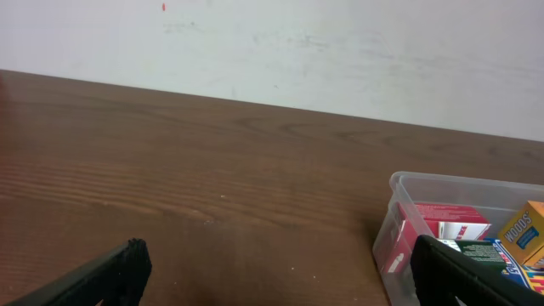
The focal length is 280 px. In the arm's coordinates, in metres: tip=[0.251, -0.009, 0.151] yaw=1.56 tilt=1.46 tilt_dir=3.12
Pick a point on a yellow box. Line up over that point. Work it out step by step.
Yellow box: pixel (522, 232)
Where the gripper would land: below the image
Offset right in the image ≈ 0.277 m
Offset up in the image ≈ 0.137 m
Image right, in the arm's axes = (cos(yaw), sin(yaw)) = (cos(1.56), sin(1.56)) = (0.011, 1.000)
Image up, in the arm's axes = (-sin(yaw), cos(yaw)) = (-1.000, 0.011)
Move = offset right * image right + offset up * image up = 0.277 * (0.011, 1.000) + 0.137 * (-1.000, 0.011) = (-0.134, 0.279) m
Goal = tip + move = (0.251, -0.009) + (-0.134, 0.279) = (0.117, 0.270) m
Length of the move = sqrt((-0.134)^2 + 0.279^2) = 0.310 m
Lined up before the move (within 0.02 m)? 0.310 >= 0.02, so no
